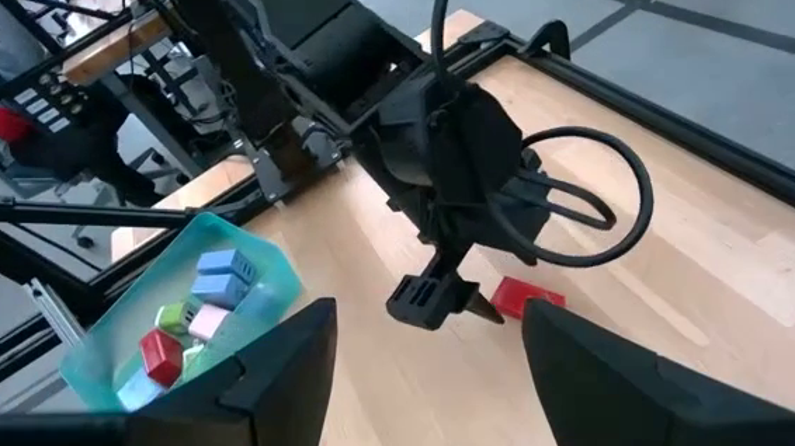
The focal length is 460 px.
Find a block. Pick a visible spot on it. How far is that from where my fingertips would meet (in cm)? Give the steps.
Where the fingertips would meet: at (437, 318), depth ≈ 10.9 cm
Block: at (159, 345), depth ≈ 52.4 cm
Forward = object depth - fingertip depth = 52.4 - 10.9 = 41.5 cm
Right of the fingertips ≈ -28.0 cm
Down from the fingertips ≈ 10.3 cm
Total distance = sqrt(forward^2 + right^2 + down^2) = sqrt(41.5^2 + (-28.0)^2 + 10.3^2) = 51.1 cm
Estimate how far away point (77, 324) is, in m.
0.600
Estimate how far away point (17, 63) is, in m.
1.670
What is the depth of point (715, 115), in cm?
154.7
